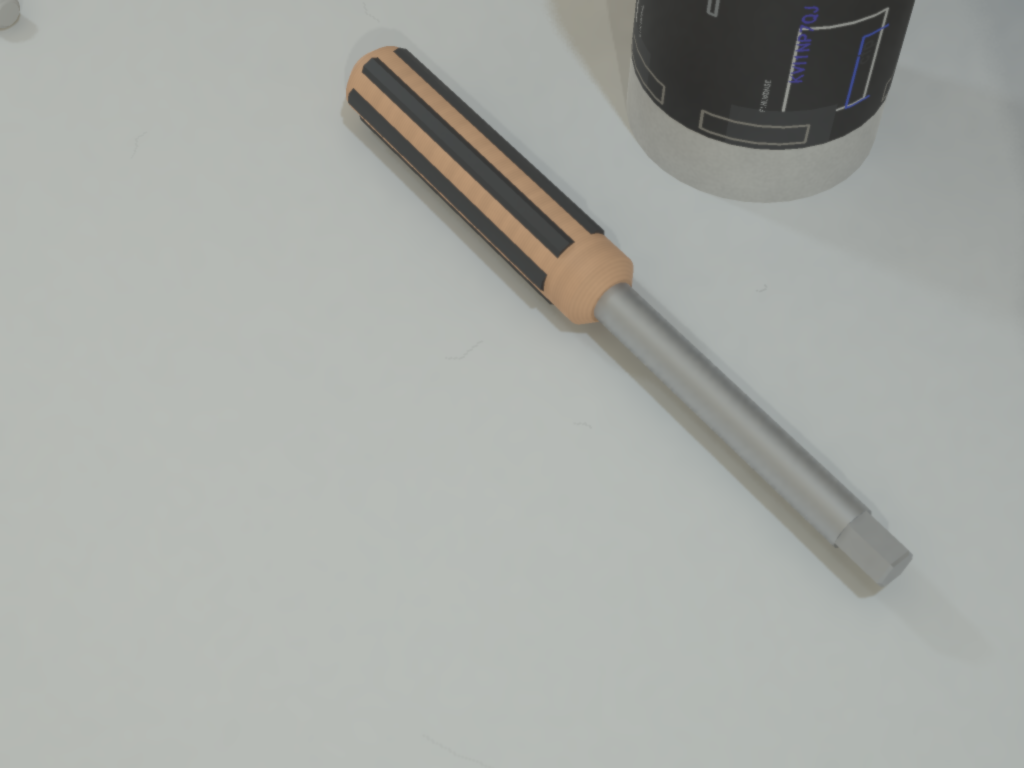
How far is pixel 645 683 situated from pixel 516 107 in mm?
133

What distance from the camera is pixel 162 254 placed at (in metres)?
0.300

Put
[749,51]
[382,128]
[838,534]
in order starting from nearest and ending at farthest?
[838,534] < [749,51] < [382,128]

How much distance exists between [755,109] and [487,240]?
57 millimetres

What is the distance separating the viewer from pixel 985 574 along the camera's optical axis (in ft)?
0.856

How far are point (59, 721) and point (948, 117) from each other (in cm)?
21.3

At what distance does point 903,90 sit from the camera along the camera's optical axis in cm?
33.0

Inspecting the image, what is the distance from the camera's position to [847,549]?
0.829ft

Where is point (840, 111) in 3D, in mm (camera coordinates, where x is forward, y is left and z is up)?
(294, -63, 52)

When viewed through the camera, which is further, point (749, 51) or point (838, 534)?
point (749, 51)

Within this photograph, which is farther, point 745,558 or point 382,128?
point 382,128

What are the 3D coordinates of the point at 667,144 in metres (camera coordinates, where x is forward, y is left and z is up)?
(0.309, -0.031, 0.048)

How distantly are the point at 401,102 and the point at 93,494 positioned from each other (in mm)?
97

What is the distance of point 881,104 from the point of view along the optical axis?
1.002 ft

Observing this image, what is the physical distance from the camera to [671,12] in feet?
0.935

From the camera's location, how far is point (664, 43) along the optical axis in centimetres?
29.2

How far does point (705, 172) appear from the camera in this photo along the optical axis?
1.009 feet

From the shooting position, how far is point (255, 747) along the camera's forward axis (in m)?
0.241

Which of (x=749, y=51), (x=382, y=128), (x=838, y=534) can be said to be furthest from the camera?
(x=382, y=128)

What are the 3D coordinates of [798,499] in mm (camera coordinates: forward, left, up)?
(257, -48, -19)

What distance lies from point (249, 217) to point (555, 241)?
65mm

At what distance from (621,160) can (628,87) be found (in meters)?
0.017
